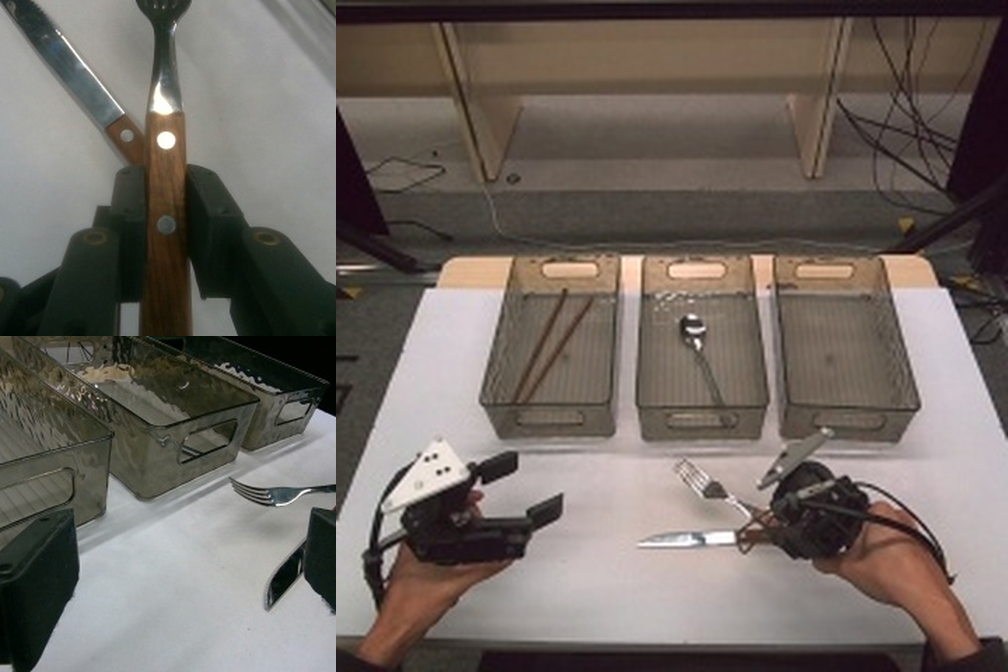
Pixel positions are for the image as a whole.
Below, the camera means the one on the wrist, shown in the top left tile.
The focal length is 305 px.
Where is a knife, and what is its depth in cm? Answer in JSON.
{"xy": [72, 66], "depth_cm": 15.3}
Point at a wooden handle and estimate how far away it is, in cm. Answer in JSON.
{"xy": [165, 210], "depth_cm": 8.2}
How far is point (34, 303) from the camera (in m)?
0.06
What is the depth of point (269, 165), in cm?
15.1
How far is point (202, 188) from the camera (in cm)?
8.1
